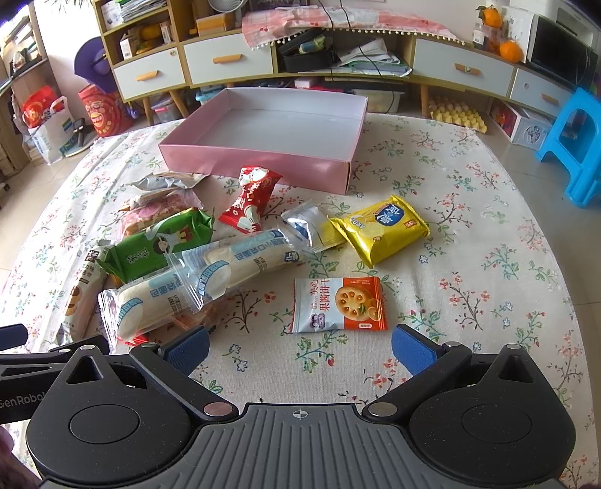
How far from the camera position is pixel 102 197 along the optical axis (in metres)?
0.331

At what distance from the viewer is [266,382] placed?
0.626 feet

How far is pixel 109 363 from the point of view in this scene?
0.071 meters

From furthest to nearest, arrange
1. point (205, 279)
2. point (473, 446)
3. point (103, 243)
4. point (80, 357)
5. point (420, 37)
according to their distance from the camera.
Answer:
point (420, 37) > point (103, 243) > point (205, 279) > point (80, 357) > point (473, 446)

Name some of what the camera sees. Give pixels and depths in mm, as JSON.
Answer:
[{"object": "red packet", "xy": [250, 199], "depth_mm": 265}, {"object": "yellow packet", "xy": [383, 226], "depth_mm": 246}, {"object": "open pink box", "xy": [275, 135], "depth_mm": 384}, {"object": "worktop", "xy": [470, 233], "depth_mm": 262}, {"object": "orange-and-white biscuit packet", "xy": [340, 305], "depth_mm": 214}]

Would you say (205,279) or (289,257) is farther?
(289,257)

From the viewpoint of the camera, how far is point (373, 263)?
238 mm

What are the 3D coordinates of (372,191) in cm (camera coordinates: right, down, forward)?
(8.1, -7.8, 30.5)

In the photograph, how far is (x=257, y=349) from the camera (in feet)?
0.679

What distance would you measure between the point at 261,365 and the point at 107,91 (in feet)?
4.933

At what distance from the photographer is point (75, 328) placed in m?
0.197

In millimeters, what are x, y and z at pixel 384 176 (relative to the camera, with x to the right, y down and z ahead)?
(100, -100, 320)

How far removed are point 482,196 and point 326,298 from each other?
24.9cm

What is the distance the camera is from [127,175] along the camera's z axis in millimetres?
356

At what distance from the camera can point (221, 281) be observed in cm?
19.3

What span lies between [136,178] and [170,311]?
269 mm

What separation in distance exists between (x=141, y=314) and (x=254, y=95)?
40.3cm

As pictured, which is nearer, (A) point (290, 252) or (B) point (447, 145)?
(A) point (290, 252)
